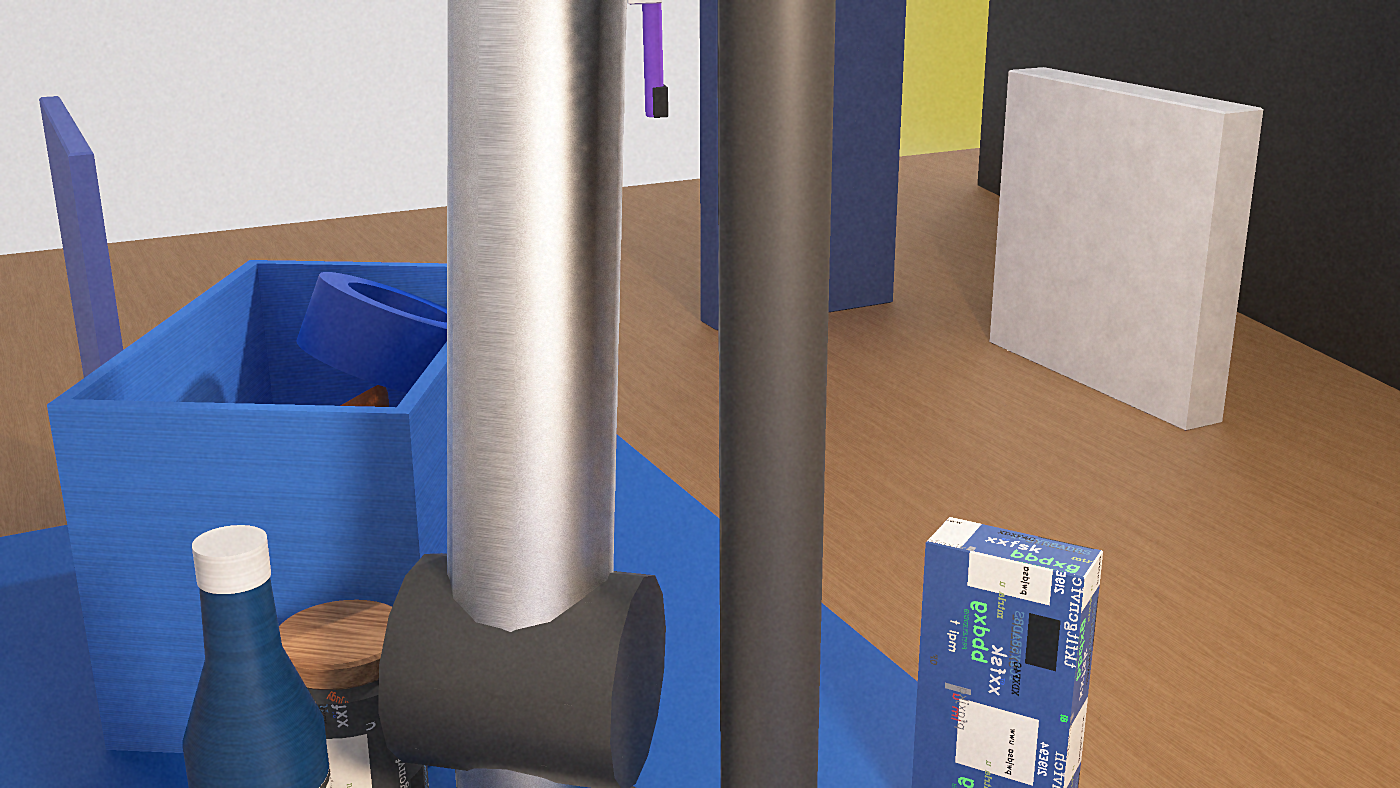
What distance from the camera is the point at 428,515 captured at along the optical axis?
0.817 meters

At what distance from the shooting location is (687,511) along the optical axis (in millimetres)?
1173

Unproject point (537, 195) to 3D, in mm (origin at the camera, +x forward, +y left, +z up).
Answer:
(616, 69, 84)

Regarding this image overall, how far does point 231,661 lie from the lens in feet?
1.990

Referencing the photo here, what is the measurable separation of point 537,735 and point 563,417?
14.3 cm

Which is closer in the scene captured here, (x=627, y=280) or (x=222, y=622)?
(x=222, y=622)

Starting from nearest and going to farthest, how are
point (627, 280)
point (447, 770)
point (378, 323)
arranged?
point (447, 770) → point (378, 323) → point (627, 280)

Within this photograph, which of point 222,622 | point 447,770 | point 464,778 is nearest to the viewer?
point 222,622

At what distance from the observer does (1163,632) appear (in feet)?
8.048

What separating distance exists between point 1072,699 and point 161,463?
50.0 centimetres

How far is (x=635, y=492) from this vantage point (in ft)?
3.965

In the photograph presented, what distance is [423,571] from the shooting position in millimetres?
683

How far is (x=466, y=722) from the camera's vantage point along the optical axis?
652 mm

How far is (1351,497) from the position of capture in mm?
2964

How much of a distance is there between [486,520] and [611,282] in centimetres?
12.0

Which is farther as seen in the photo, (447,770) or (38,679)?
(38,679)

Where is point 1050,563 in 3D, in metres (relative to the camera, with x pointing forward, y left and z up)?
(0.718, -0.174, -0.084)

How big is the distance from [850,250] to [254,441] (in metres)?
3.441

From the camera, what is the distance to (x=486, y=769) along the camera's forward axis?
67.6 centimetres

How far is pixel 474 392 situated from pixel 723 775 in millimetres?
196

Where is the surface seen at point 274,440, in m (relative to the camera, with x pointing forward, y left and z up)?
(0.783, 0.230, -0.025)

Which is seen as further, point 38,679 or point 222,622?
point 38,679

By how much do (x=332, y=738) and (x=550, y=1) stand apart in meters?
0.388
